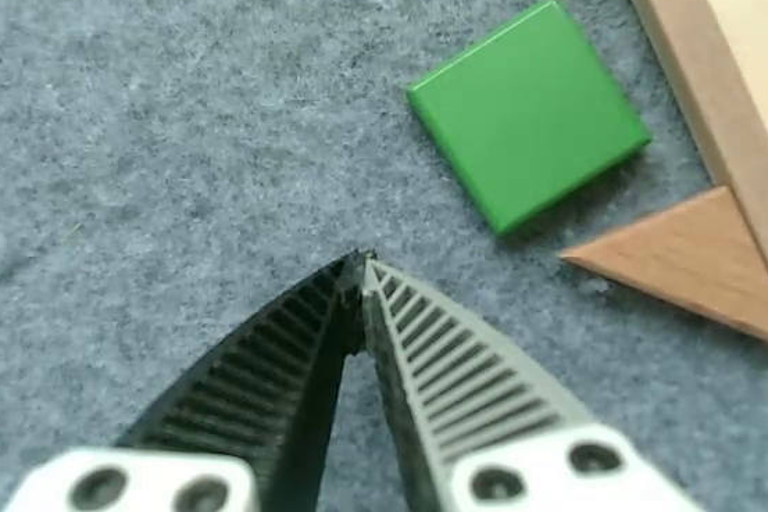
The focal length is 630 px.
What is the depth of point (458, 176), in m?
0.124
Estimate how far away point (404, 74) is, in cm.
13.4
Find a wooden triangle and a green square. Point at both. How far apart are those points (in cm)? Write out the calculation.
Wooden triangle: pixel (693, 256), depth ≈ 11.7 cm
Green square: pixel (527, 115), depth ≈ 12.2 cm
Offset in the image plane ≈ 4.0 cm
Depth offset = 12.2 − 11.7 = 0.5 cm
Straight-line distance = √(offset in the image plane² + depth offset²) = √(4.0² + 0.5²) = 4.0 cm
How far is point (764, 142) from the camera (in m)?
0.118
